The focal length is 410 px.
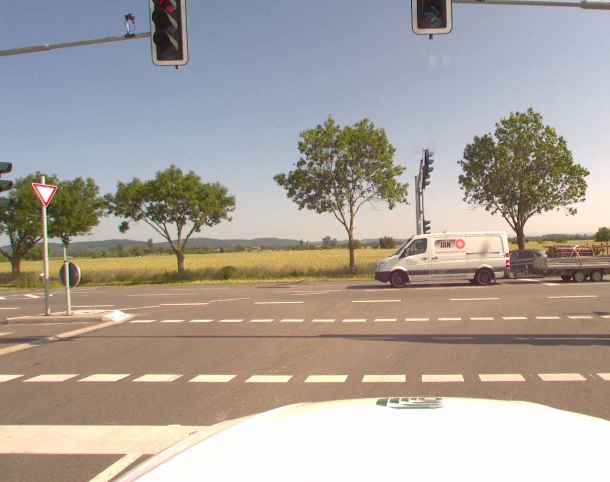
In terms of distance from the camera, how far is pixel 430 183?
68.3ft

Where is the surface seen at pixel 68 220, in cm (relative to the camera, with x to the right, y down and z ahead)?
(-1840, -166, 3874)

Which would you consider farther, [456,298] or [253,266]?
[253,266]

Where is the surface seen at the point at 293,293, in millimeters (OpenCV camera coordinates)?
(-273, 2004, 16333)

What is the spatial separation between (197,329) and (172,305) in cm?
527

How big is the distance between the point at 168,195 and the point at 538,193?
100 ft

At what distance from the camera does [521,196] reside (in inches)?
1126

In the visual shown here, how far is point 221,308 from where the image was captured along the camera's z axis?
12015mm

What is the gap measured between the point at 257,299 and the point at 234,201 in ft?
82.2

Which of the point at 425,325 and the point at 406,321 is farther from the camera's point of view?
the point at 406,321

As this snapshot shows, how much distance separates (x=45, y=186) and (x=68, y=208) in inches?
1200

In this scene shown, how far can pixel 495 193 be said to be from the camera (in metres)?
30.0

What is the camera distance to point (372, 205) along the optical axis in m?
31.9

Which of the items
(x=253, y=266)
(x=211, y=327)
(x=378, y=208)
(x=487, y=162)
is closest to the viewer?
(x=211, y=327)

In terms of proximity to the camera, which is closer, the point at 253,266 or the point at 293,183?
the point at 293,183

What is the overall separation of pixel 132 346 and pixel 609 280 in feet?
57.4

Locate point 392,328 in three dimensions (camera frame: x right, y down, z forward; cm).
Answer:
(173, 168, 773)

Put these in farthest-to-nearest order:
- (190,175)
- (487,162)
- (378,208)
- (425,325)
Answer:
(190,175)
(378,208)
(487,162)
(425,325)

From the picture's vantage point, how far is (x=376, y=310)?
33.1 ft

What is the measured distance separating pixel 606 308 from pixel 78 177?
45.4 meters

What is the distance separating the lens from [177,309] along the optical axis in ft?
41.0

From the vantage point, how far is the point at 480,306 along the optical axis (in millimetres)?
9755

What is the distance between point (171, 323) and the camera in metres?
9.89
